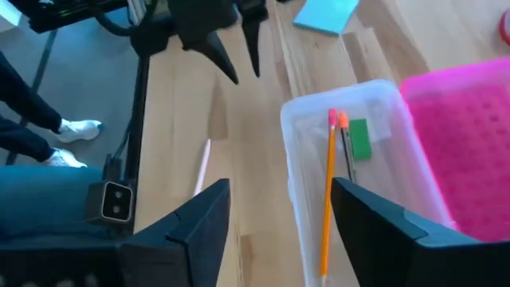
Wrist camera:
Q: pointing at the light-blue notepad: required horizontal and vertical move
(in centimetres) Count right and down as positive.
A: 9.0, -10.2
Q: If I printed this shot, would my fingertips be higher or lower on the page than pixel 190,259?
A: Higher.
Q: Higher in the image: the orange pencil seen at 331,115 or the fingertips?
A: The orange pencil seen at 331,115.
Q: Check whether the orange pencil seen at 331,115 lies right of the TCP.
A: Yep.
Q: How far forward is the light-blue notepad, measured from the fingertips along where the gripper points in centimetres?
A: 34.5
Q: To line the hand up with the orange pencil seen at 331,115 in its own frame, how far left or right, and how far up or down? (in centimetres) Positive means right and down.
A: 7.9, 2.4
